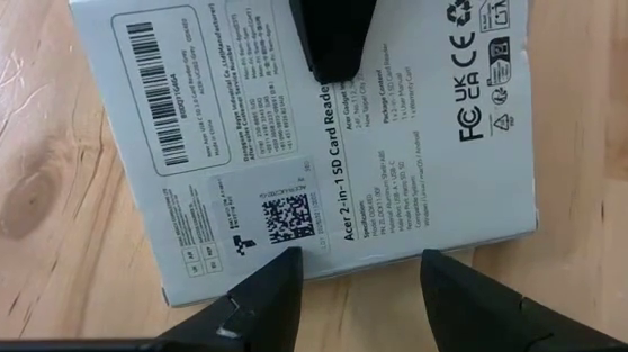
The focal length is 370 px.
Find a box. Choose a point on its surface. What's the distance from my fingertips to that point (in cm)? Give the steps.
Where the fingertips would meet: pixel (369, 269), depth ≈ 11.0 cm
Box: pixel (369, 169), depth ≈ 10.1 cm
Ahead = object depth - fingertip depth = 10.1 - 11.0 = -0.9 cm
Right of the fingertips ≈ -0.1 cm
Down from the fingertips ≈ -2.9 cm
Total distance = √(ahead² + right² + down²) = √((-0.9)² + (-0.1)² + (-2.9)²) = 3.0 cm
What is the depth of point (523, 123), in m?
0.10
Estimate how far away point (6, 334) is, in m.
0.12
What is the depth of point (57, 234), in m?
0.12
